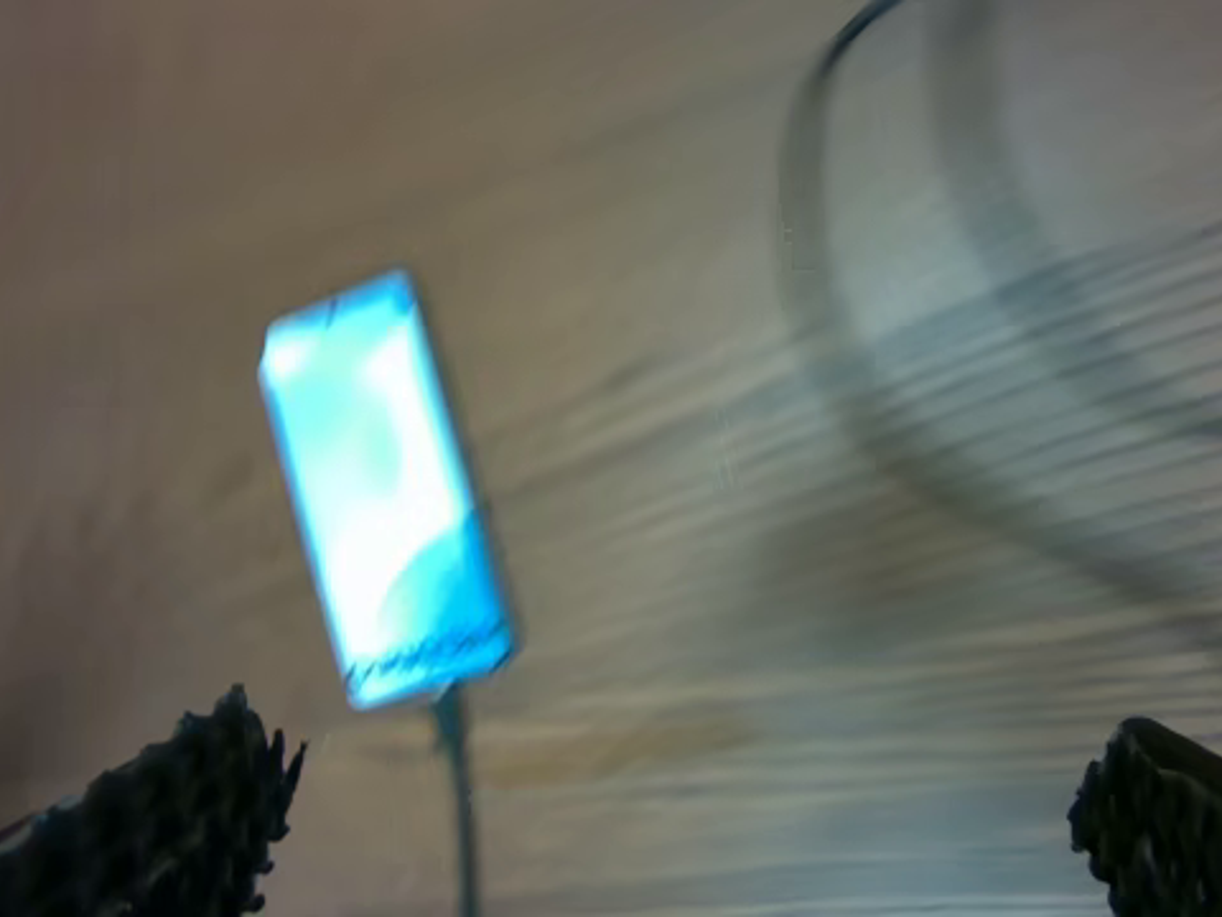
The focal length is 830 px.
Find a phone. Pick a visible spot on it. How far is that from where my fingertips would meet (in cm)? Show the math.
Where the fingertips would meet: at (703, 758), depth ≈ 9.5 cm
Phone: at (388, 513), depth ≈ 32.2 cm
Forward = object depth - fingertip depth = 32.2 - 9.5 = 22.7 cm
Right of the fingertips ≈ -12.4 cm
Down from the fingertips ≈ -1.2 cm
Total distance = sqrt(forward^2 + right^2 + down^2) = sqrt(22.7^2 + (-12.4)^2 + (-1.2)^2) = 25.9 cm
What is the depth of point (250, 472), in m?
0.351
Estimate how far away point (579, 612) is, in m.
0.317
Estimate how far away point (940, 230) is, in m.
0.287
